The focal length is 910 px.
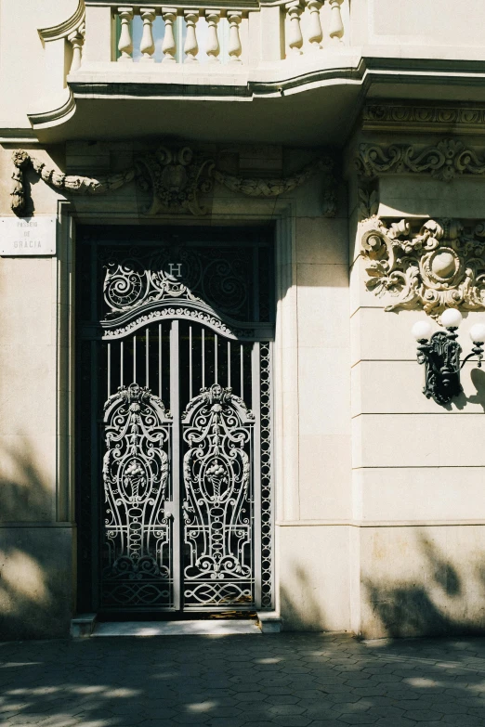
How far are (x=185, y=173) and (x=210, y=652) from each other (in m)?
4.75

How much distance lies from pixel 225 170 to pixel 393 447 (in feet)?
11.1

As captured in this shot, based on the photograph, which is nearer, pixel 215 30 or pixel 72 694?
pixel 72 694

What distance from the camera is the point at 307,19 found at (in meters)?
8.88

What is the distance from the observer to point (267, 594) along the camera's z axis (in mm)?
9555

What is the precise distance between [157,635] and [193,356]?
2.91m

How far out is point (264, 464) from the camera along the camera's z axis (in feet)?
31.9

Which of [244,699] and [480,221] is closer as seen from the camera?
[244,699]

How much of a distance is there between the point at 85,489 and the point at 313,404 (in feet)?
8.39

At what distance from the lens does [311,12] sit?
882 cm

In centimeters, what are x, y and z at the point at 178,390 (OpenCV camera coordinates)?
(-68, 29, 962)

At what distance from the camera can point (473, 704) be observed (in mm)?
6496

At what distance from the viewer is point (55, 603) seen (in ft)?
29.6

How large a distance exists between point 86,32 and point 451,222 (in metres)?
4.01

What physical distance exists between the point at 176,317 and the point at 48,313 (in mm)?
1340

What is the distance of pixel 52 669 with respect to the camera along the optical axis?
770 cm

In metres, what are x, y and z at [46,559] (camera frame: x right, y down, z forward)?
(-1.95, 1.95, 9.02)

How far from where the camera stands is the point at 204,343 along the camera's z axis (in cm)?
980

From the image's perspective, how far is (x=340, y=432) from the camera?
934cm

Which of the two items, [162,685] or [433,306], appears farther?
[433,306]

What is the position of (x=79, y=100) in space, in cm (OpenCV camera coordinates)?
(-154, -248, 855)
